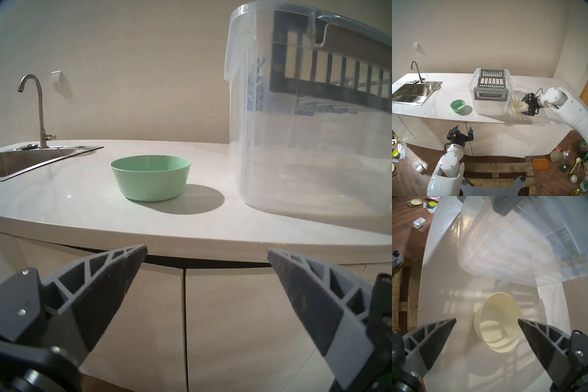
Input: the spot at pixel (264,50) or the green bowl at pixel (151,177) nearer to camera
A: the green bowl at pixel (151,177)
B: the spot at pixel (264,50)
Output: B
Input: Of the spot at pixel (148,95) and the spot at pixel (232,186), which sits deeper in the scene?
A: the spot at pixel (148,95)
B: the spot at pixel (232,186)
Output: A
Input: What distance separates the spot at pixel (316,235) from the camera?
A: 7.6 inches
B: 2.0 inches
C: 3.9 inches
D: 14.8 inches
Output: A
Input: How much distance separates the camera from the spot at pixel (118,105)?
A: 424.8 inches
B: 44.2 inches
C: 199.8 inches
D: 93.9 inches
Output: B
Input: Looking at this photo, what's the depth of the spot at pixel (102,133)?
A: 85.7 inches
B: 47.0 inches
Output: B
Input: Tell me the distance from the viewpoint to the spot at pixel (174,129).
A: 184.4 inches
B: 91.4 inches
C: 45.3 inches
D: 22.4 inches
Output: C
